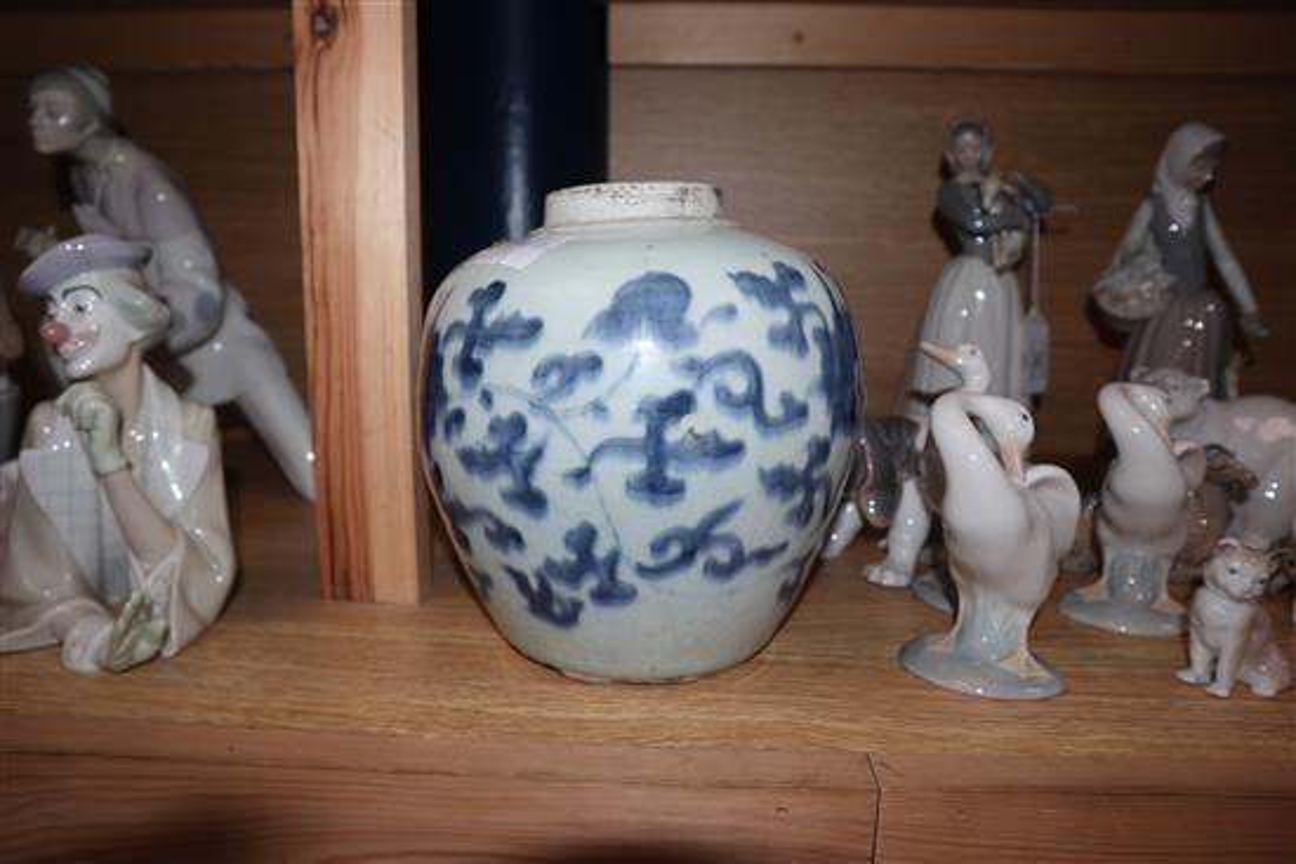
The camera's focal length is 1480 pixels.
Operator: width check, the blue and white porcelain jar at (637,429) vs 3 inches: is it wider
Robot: yes
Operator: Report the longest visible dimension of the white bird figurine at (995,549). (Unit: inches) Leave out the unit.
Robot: 4.9
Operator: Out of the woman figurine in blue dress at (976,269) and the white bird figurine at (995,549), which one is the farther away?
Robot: woman figurine in blue dress
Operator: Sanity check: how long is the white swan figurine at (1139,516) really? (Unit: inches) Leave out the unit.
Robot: 4.5
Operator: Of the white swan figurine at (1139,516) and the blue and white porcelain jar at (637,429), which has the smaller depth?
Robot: blue and white porcelain jar
